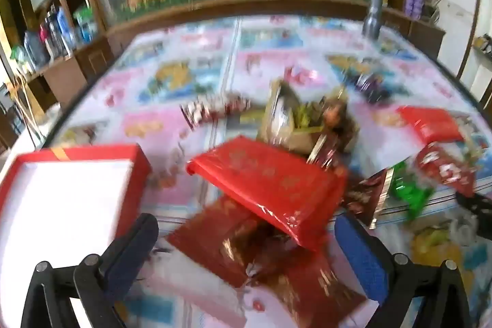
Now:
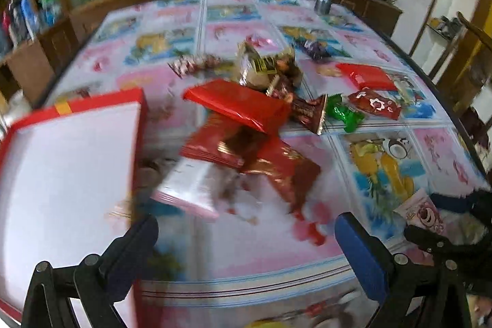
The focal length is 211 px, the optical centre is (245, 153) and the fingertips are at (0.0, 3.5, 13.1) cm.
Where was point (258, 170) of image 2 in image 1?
[277, 291]
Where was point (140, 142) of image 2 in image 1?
[131, 216]
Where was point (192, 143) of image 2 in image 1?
[192, 231]
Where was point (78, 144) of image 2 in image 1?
[68, 200]
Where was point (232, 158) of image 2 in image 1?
[240, 269]
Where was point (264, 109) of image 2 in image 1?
[300, 196]
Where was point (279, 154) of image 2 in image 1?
[311, 281]
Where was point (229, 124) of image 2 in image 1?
[245, 213]
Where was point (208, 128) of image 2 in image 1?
[215, 212]
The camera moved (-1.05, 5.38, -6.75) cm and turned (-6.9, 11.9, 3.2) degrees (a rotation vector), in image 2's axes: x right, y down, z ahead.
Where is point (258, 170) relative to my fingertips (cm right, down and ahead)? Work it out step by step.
Same point in image 1: (277, 291)
Lens distortion: too large to triangulate
Depth by eye ≈ 16.9 cm
Right of the camera = (x - centre x) * depth / focal length = (258 - 245) * 16.9 / 211 = 1.0 cm
Down from the camera = (y - centre y) * depth / focal length = (170 - 153) * 16.9 / 211 = 1.4 cm
Offset = (right, down, depth) - fingertips = (1.0, 1.4, 16.9) - (0.0, 3.5, 13.1) = (1.0, -2.1, 3.8) cm
Is that point where the fingertips would close? no
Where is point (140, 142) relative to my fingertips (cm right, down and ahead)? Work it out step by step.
Same point in image 1: (131, 216)
Lens distortion: too large to triangulate
Depth by eye ≈ 19.0 cm
Right of the camera ≈ -10.4 cm
Down from the camera ≈ -1.1 cm
Offset = (right, down, depth) - fingertips = (-10.4, -1.1, 19.0) - (0.0, 3.5, 13.1) = (-10.4, -4.6, 5.9) cm
Is that point where the fingertips would close? no
